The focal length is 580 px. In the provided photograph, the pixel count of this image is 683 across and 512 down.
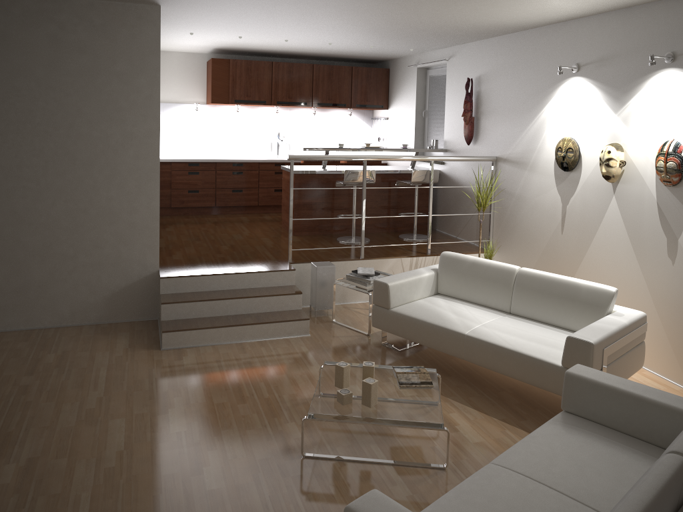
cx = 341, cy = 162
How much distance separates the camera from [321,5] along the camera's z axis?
192 inches

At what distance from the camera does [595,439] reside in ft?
8.83

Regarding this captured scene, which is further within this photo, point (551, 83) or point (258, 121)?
point (258, 121)

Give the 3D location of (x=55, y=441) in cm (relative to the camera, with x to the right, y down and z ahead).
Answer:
(-160, 156, 327)

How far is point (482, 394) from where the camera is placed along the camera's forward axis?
3988mm

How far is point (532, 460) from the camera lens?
252cm

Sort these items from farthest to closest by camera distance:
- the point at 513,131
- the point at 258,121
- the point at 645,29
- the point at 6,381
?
the point at 258,121, the point at 513,131, the point at 645,29, the point at 6,381

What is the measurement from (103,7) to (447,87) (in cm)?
415

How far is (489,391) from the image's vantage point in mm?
4031

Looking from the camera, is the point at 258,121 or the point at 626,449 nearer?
the point at 626,449

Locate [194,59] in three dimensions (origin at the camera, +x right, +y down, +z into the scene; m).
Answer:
(-2.20, -1.55, 8.72)

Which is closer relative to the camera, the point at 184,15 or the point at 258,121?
the point at 184,15

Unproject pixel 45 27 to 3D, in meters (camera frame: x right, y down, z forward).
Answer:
(-2.45, -1.12, 4.83)

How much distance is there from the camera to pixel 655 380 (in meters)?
4.29

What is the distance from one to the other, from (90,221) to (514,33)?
14.7 ft

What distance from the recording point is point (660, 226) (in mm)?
4354

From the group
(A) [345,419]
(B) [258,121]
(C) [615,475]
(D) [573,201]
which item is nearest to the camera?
(C) [615,475]

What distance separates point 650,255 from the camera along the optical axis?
14.6 ft

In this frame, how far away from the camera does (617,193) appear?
15.6ft

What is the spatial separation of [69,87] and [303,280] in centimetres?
275

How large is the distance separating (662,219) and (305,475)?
10.3 ft

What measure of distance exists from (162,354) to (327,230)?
2.96m

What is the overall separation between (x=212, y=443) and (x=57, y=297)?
96.9 inches
